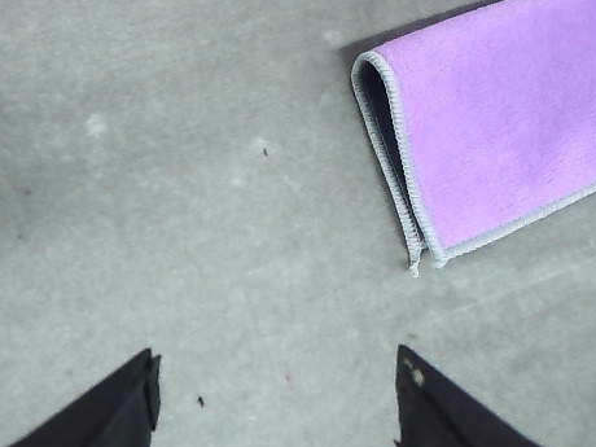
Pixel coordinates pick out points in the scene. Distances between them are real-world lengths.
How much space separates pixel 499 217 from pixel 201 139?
0.523 feet

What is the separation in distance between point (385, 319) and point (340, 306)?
0.03 metres

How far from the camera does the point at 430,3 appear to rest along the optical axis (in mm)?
322

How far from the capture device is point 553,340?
33.4 centimetres

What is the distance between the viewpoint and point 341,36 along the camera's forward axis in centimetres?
30.7

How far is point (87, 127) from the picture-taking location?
0.27 meters

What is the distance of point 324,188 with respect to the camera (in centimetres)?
30.2

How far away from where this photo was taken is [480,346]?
322 mm

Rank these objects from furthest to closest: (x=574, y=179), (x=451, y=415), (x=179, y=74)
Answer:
(x=574, y=179) > (x=179, y=74) > (x=451, y=415)

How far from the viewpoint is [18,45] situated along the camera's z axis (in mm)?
265

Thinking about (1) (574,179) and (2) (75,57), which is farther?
(1) (574,179)

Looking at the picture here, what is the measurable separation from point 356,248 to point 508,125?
102 mm

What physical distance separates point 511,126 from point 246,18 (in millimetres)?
147

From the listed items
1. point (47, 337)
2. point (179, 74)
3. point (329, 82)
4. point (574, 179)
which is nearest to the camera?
point (47, 337)

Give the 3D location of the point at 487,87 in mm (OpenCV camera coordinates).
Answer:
(96, -69, 305)

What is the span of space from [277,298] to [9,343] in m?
0.12

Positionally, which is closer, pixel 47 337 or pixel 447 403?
pixel 447 403

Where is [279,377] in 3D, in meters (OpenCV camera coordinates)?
(-0.009, 0.076, 0.291)

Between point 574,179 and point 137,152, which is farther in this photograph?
point 574,179

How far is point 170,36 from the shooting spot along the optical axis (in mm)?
284

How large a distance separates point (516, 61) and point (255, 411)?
0.22 metres

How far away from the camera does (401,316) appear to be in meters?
0.31

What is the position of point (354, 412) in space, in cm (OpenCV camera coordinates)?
(2.9, 9.6, 30.1)
